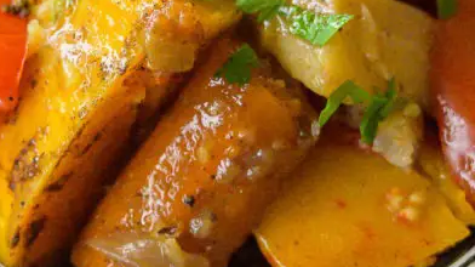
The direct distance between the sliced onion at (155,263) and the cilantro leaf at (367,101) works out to 6 cm.
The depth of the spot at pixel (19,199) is 29 cm.
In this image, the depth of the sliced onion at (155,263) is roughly 28 cm.
